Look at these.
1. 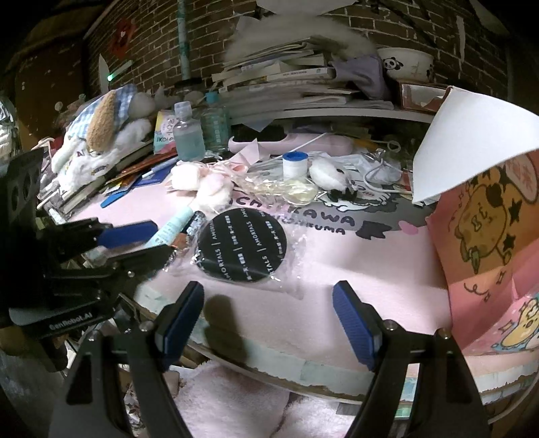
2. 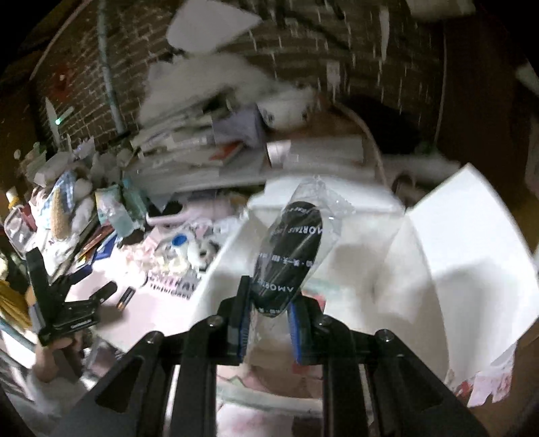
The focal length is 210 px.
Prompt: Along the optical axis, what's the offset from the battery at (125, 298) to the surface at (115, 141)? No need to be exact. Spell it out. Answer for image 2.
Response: two hundred forty millimetres

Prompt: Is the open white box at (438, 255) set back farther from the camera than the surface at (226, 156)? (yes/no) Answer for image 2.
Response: no

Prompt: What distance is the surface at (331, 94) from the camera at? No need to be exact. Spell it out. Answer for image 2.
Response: four hundred eighty-three millimetres

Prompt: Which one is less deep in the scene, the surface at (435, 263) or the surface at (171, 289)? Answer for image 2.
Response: the surface at (435, 263)

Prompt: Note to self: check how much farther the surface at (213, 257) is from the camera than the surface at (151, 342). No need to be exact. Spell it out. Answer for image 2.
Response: two hundred forty-eight millimetres

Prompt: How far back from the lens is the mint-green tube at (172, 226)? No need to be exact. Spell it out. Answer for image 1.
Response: one hundred sixty-nine millimetres

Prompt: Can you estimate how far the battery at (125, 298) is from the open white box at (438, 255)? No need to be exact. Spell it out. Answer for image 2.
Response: four hundred nine millimetres

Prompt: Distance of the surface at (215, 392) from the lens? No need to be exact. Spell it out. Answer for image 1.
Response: two hundred one millimetres

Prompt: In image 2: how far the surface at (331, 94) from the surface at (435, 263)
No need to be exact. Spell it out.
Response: five hundred fifty-six millimetres

